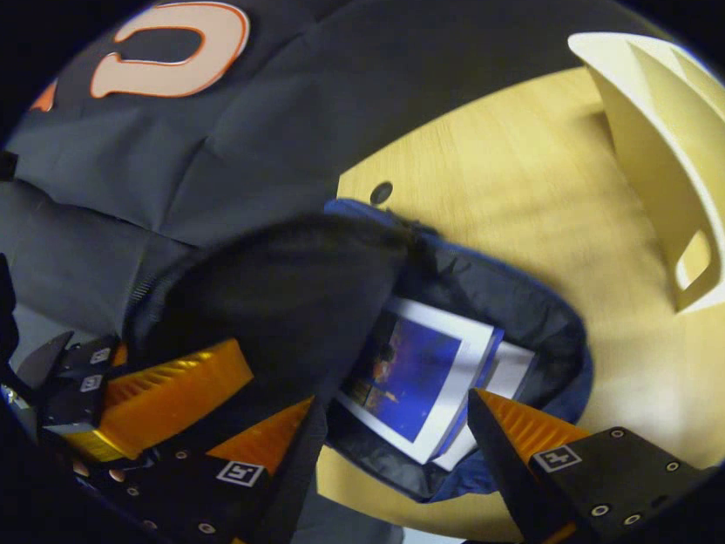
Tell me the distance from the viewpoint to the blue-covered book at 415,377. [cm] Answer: 26.0 centimetres
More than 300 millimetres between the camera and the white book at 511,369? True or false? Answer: false
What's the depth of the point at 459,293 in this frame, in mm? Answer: 267 millimetres
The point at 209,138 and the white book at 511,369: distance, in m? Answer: 0.651 metres
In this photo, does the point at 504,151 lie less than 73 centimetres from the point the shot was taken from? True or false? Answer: true
